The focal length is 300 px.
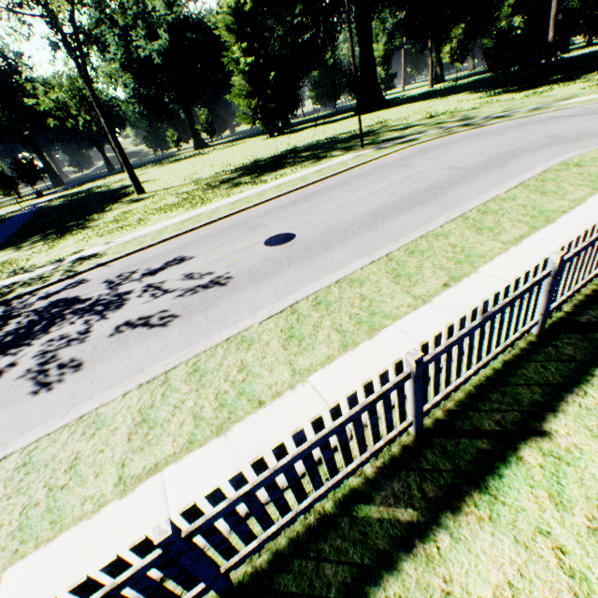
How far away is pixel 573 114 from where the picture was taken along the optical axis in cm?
1494

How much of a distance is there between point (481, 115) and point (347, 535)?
25639mm

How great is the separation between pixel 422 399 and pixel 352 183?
12.3 metres

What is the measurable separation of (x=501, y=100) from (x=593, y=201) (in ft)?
80.1

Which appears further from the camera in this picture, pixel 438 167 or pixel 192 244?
pixel 438 167

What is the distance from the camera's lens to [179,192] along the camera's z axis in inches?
925

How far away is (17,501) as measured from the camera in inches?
156

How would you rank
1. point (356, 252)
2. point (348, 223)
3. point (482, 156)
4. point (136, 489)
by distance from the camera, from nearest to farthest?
point (136, 489)
point (356, 252)
point (348, 223)
point (482, 156)

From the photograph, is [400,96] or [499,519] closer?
[499,519]

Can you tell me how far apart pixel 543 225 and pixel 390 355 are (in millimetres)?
5195

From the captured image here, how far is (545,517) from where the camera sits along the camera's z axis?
2701mm

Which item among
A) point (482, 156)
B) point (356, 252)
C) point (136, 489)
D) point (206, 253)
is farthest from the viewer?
point (482, 156)

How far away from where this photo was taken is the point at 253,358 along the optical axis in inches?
205

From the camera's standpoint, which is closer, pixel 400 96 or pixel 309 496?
pixel 309 496

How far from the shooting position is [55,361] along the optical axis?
6852 millimetres

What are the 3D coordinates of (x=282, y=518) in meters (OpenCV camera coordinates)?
(-0.16, 2.13, 2.91)

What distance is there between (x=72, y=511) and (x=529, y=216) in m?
10.1

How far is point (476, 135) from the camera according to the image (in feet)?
52.1

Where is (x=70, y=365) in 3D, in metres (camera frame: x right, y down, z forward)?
(-5.01, 1.46, 6.55)

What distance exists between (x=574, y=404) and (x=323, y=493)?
120 inches

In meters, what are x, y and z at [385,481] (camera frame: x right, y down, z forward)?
(0.94, 1.98, 3.24)

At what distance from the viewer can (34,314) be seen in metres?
9.48

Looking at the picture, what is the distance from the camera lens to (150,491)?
3656 millimetres
